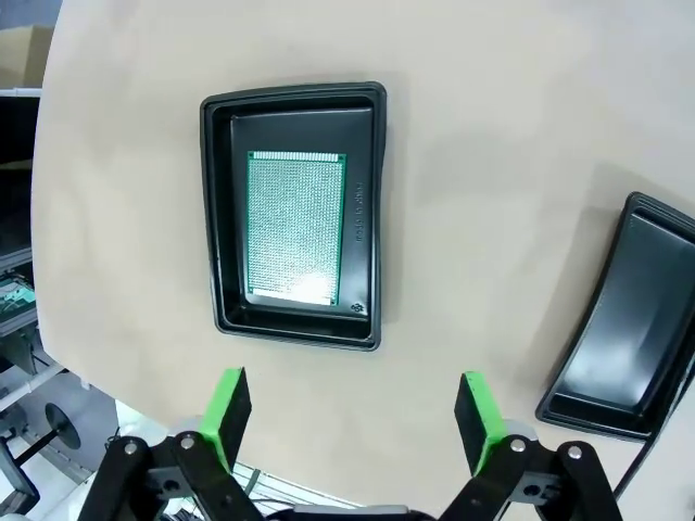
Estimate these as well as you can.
In the real world, the longest dimension of the green BCB is about 4.6 inches.
Seen from the camera, the green BCB lies at a depth of 11.9 inches.
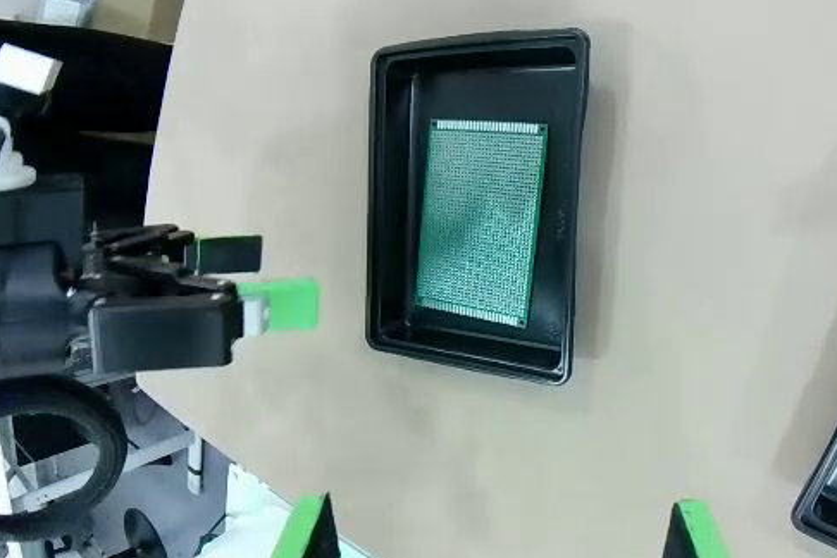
In the real world, the longest dimension of the board is about 4.8 inches.
Seen from the camera, the board lies at a depth of 14.4 inches.
